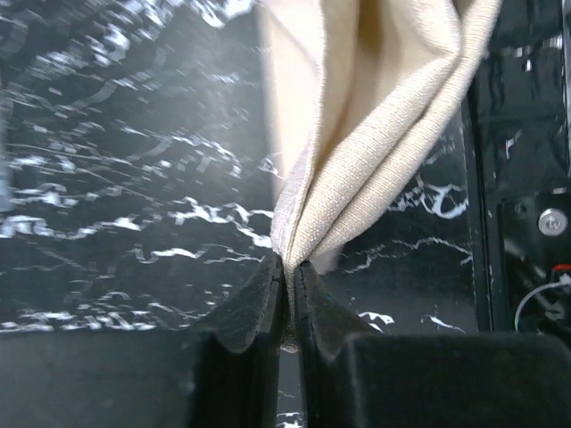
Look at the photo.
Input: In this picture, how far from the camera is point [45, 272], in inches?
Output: 18.7 in.
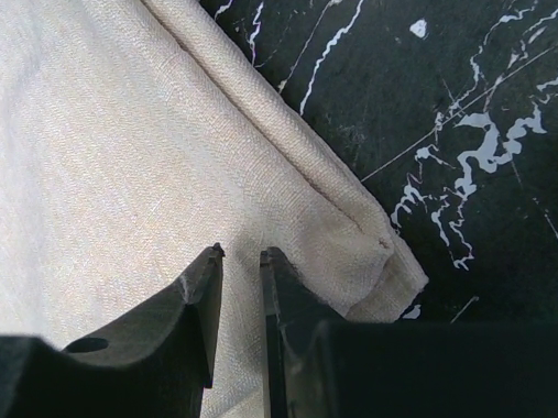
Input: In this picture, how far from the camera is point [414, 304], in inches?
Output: 5.2 in.
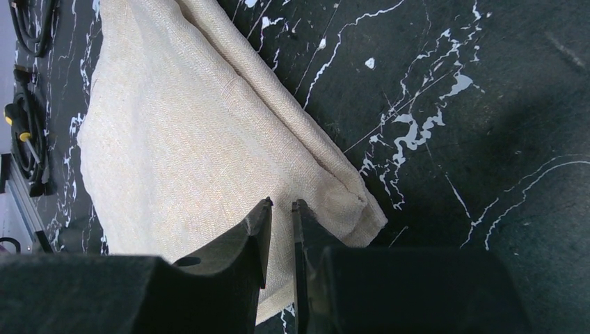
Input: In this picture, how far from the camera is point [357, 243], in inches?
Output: 5.3 in.
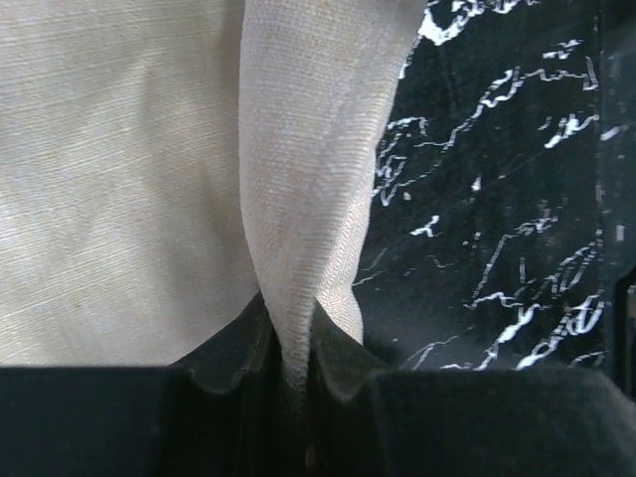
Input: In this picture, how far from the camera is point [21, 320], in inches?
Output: 4.6 in.
